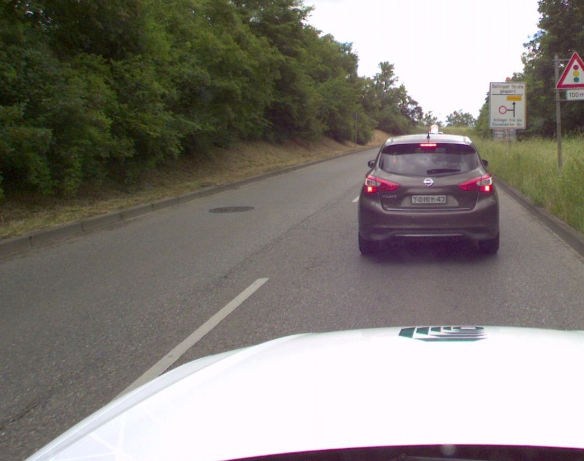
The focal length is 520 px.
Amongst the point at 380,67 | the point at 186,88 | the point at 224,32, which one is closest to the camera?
the point at 186,88

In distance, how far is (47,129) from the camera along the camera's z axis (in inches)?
445

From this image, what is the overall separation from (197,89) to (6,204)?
5957mm

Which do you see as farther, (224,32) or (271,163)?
(271,163)

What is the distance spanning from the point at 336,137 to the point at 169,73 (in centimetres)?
2901

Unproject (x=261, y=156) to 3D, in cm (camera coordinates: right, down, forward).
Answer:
(-118, -322, 2378)

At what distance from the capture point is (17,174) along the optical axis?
11.7 metres

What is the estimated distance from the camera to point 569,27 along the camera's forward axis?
26.6 meters

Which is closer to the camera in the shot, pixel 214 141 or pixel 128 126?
pixel 128 126

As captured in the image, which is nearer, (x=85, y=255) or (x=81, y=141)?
(x=85, y=255)

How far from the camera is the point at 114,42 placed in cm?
1343

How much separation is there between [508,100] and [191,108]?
42.0 feet

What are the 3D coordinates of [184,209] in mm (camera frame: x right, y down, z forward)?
(-1997, -494, 11423)

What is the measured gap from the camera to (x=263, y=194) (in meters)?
13.4

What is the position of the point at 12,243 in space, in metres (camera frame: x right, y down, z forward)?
(-3.42, 0.06, 8.10)

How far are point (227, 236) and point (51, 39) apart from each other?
6679 mm

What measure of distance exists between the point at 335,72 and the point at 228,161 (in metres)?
21.8

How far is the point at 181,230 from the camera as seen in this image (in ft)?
29.6

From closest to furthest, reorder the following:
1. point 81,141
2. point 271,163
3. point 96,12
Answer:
point 81,141
point 96,12
point 271,163

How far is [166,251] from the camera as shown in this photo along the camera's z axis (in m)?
7.58

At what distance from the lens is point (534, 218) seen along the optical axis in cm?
859

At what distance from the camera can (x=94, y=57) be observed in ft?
42.1

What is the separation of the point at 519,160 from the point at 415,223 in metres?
8.05
